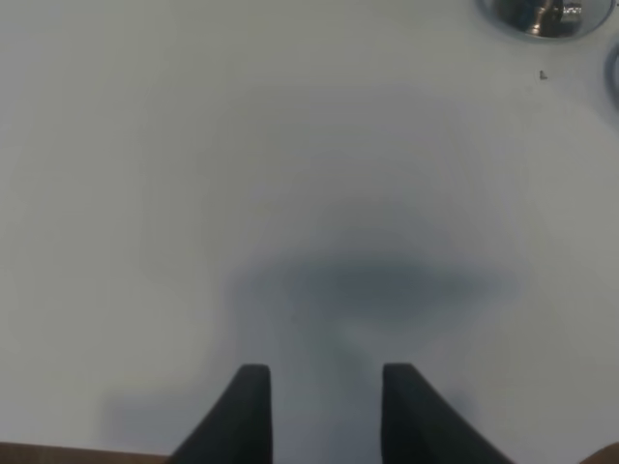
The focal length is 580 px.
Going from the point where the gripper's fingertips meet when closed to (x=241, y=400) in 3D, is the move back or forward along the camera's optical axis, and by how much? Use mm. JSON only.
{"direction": "back", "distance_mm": 21}

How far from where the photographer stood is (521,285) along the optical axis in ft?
1.139

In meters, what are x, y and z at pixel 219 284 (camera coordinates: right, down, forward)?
(-0.058, 0.030, 0.358)

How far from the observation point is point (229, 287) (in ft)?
1.170

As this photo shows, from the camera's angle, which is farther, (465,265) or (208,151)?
(208,151)

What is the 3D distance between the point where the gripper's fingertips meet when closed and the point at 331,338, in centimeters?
21.8

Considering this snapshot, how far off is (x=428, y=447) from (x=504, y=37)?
0.402 m

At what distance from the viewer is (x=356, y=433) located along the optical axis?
1.040ft

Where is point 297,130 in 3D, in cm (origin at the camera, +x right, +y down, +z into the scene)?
(-1.2, -7.3, 40.4)

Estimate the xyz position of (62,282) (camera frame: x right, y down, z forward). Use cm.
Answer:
(-15.5, 2.9, 36.4)

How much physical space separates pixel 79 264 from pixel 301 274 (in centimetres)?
13.9

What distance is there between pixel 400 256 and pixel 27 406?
0.759 ft

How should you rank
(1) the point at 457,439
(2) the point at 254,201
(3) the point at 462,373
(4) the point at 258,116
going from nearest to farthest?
1. (1) the point at 457,439
2. (3) the point at 462,373
3. (2) the point at 254,201
4. (4) the point at 258,116

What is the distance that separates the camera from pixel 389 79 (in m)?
0.418

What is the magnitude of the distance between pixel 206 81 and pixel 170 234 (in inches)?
4.83

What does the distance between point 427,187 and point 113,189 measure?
206 mm

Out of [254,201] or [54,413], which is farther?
[254,201]

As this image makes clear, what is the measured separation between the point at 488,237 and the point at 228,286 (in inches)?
6.38

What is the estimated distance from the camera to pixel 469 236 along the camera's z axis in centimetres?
36.2

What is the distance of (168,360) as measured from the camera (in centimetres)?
34.0

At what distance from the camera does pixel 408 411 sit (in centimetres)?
9.8

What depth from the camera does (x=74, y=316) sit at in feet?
1.161

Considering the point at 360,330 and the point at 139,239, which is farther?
the point at 139,239

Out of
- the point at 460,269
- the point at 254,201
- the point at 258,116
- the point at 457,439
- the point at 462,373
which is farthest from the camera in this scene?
the point at 258,116

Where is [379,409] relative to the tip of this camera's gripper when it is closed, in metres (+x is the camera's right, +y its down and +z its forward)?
(0.032, 0.065, 0.197)

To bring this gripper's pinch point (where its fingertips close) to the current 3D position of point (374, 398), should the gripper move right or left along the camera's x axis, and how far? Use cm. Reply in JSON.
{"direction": "right", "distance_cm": 3.0}

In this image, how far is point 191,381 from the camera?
13.15 inches
